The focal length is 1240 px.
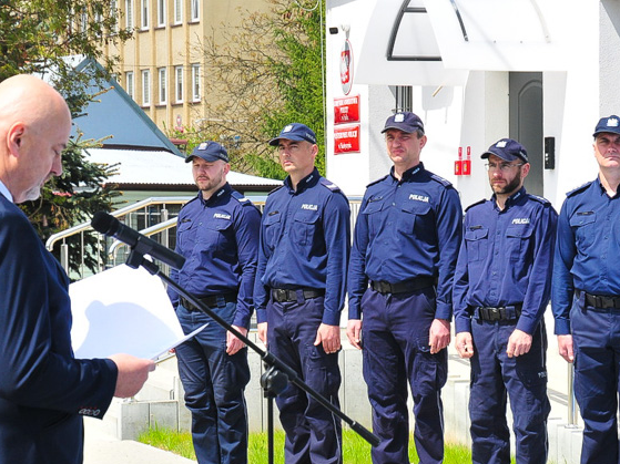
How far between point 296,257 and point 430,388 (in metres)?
1.10

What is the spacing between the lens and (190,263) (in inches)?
304

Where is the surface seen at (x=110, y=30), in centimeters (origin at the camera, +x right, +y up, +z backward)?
(-225, 228, -1393)

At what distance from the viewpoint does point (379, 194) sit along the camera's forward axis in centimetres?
731

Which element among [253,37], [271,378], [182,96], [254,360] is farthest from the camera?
[182,96]

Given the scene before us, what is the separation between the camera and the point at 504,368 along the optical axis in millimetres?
6803

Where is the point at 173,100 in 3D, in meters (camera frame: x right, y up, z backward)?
(-6.58, 6.37, -59.62)

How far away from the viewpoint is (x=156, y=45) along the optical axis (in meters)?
60.8

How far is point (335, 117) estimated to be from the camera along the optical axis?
16.1 meters

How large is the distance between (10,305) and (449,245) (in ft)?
14.8

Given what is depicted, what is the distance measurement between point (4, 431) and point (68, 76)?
1174cm

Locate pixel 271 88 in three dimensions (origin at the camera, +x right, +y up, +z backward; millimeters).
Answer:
(-1266, 4700, -40346)

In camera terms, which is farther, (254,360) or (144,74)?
(144,74)

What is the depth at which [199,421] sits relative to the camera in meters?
7.76

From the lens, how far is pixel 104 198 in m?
15.4

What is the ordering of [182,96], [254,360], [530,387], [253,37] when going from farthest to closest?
[182,96]
[253,37]
[254,360]
[530,387]

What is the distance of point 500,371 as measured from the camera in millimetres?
6882

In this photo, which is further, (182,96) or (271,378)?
(182,96)

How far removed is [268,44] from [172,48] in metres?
20.5

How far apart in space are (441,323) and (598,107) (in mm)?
5032

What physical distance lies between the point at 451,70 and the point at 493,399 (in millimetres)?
7084

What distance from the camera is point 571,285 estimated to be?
22.0ft

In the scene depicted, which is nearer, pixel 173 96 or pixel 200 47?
pixel 200 47
